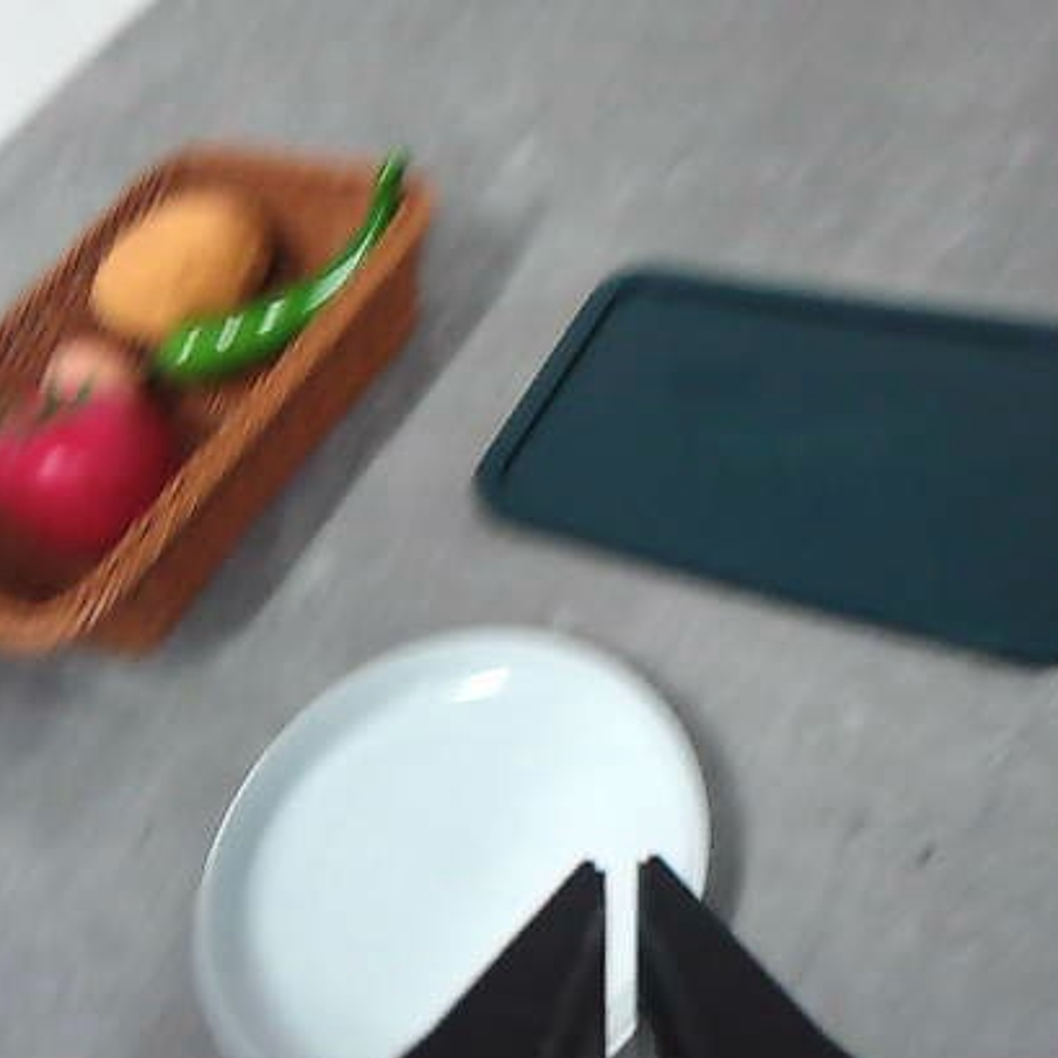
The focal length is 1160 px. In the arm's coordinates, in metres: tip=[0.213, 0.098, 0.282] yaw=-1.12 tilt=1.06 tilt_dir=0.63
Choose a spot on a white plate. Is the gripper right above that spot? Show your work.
White plate: pixel (451, 867)
Going straight down, the gripper lands: below the image
Error right in the image ≈ -0.136 m
Error up in the image ≈ 0.136 m
Image right, in the arm's axes = (cos(yaw), sin(yaw)) = (cos(-1.12), sin(-1.12)) = (0.436, -0.900)
Image up, in the arm's axes = (-sin(yaw), cos(yaw)) = (0.900, 0.436)
Move = error right × image right + error up × image up = -0.136 × (0.436, -0.900) + 0.136 × (0.900, 0.436) = (0.063, 0.182) m
New position = tip + move = (0.213, 0.098) + (0.063, 0.182) = (0.276, 0.280) m
Length of the move = √(0.063² + 0.182²) = 0.193 m
Lined up (within 0.02 m)? 0.193 ≥ 0.02, so no
